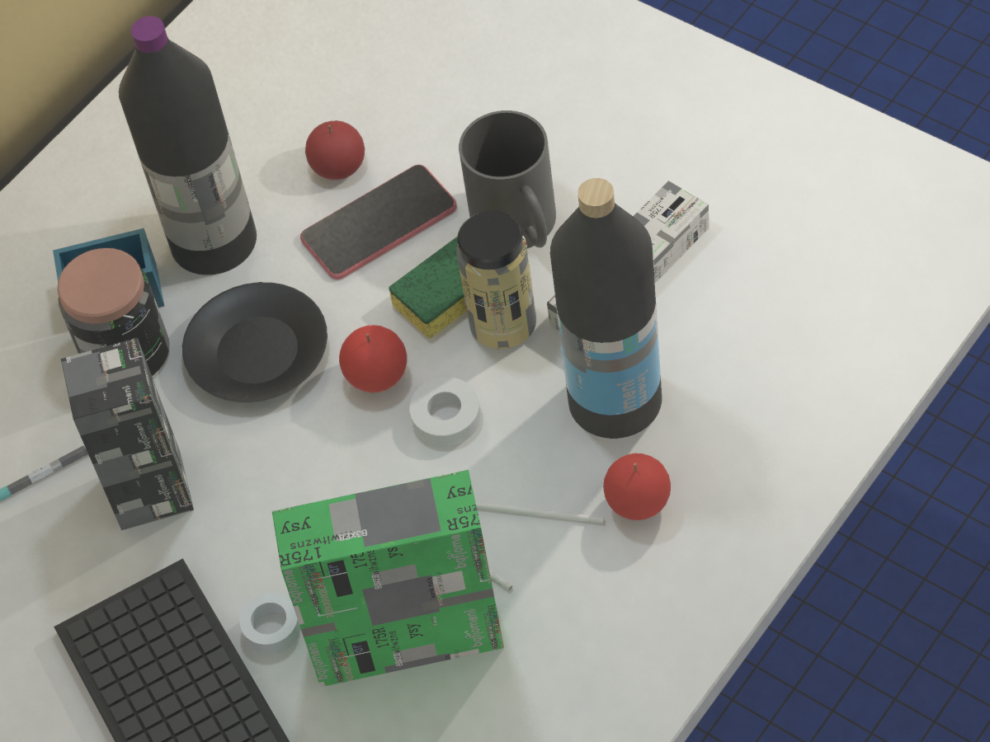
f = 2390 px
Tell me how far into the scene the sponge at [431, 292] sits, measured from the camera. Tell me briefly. 2.29 meters or so.
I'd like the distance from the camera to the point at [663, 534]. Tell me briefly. It's about 2.15 meters away.
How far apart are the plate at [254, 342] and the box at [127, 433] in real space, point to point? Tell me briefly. My estimate is 0.25 meters.
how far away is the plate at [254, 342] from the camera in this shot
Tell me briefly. Maybe 2.31 meters.
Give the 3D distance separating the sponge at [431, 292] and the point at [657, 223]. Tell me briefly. roughly 0.23 meters
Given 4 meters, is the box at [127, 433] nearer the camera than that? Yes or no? Yes
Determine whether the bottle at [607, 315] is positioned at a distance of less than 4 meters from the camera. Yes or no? Yes
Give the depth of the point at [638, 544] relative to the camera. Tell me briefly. Approximately 2.15 meters.
